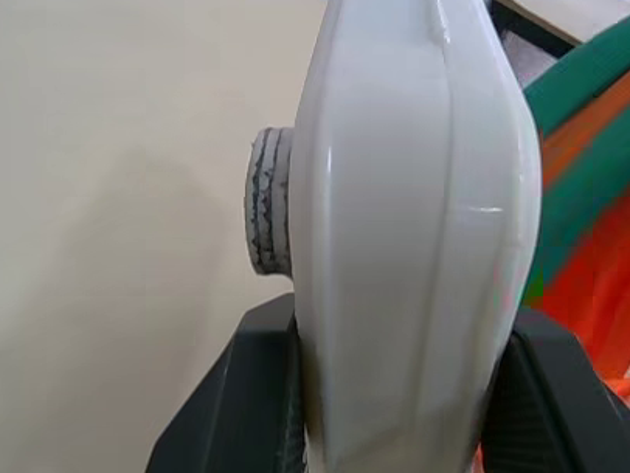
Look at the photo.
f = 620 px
<question>How far into the scene is the spot at <387, 141>, counting from the camera (millimeters)?</question>
<answer>66 mm</answer>
<question>Is the spot at <443, 450> farther from the camera than the spot at <30, 310>? Answer yes or no.</question>
<answer>No</answer>
<question>I need to know if the spot at <407, 191> is closer than 32 mm to the camera. Answer yes or no.</question>
<answer>No</answer>
